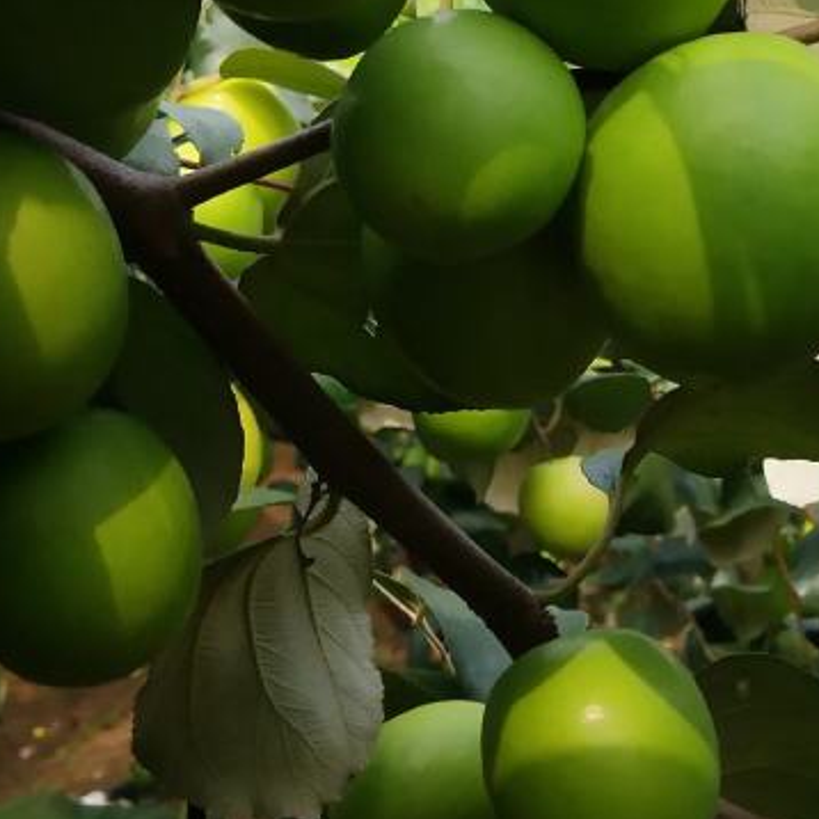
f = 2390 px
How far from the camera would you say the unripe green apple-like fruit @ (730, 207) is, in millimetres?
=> 298 mm
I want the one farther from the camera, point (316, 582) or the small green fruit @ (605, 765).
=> point (316, 582)
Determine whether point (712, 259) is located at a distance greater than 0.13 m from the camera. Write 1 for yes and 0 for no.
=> 1
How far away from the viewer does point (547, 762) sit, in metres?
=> 0.364 m
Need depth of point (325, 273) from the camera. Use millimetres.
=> 392 mm
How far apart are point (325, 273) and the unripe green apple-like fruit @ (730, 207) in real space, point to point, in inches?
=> 4.6 in
